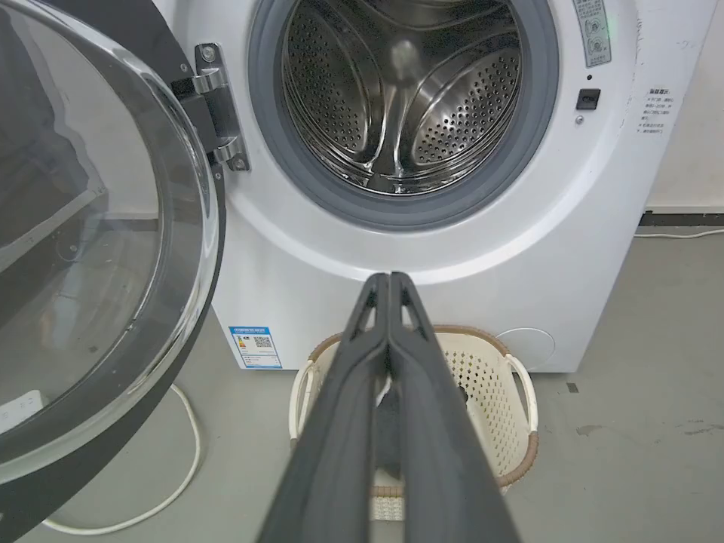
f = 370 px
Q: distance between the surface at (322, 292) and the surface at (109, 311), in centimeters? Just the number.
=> 26.9
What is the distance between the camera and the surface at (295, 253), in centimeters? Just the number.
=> 52.7
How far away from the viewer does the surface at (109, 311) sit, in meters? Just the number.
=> 0.352
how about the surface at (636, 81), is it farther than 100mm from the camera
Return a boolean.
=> true
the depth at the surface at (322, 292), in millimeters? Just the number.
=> 561
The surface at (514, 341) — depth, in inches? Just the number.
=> 22.8
